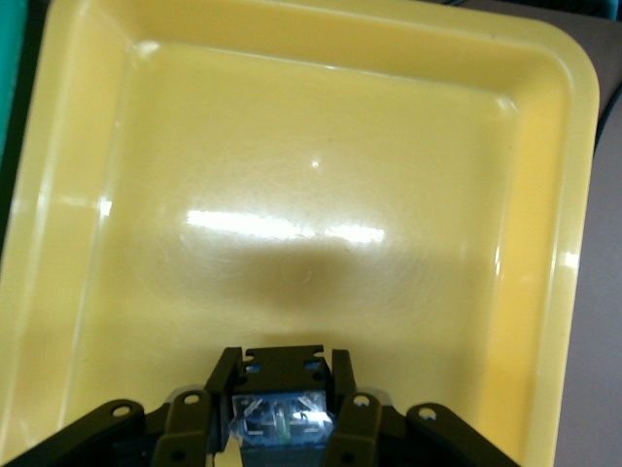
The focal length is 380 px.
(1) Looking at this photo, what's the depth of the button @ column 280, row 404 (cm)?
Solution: 13.0
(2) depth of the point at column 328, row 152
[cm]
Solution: 20.2
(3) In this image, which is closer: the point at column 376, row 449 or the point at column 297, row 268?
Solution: point at column 376, row 449
